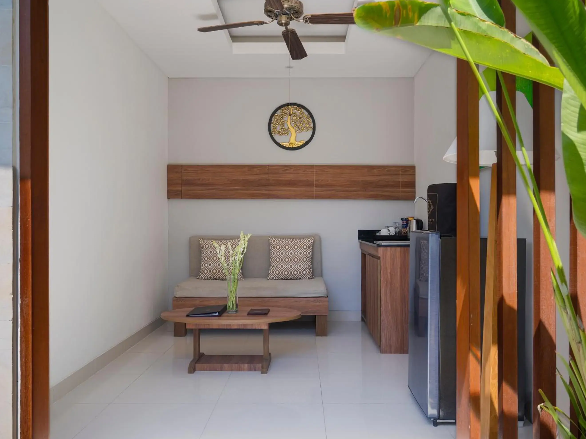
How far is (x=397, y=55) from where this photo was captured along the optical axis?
16.5 ft

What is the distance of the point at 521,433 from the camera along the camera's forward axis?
2565mm

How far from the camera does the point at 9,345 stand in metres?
1.90

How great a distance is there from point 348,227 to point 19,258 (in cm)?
431

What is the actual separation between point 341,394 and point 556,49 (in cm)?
281

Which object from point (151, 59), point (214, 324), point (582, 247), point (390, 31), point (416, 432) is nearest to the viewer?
point (390, 31)

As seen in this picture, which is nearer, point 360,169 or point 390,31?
point 390,31

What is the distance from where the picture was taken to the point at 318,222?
5.88m

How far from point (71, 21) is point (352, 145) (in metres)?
3.38

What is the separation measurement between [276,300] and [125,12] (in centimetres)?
296

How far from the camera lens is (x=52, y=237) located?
10.3 feet

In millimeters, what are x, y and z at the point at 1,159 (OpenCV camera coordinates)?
(-1125, -234, 1902)

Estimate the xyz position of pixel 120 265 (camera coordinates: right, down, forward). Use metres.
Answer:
(-1.50, 0.40, 4.29)

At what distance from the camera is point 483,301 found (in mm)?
2343

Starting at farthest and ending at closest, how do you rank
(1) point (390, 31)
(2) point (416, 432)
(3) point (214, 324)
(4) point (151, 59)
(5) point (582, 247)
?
(4) point (151, 59) > (3) point (214, 324) > (2) point (416, 432) > (5) point (582, 247) > (1) point (390, 31)

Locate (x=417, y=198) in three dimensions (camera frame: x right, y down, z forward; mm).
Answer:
(1098, -188, 4361)

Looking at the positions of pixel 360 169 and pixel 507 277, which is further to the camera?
pixel 360 169

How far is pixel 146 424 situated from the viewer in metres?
2.68

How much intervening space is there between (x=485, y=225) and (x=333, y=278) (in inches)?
102

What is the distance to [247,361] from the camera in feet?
12.5

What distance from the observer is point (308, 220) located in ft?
19.3

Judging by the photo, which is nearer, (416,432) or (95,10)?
(416,432)

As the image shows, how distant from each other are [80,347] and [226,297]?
1.73 meters
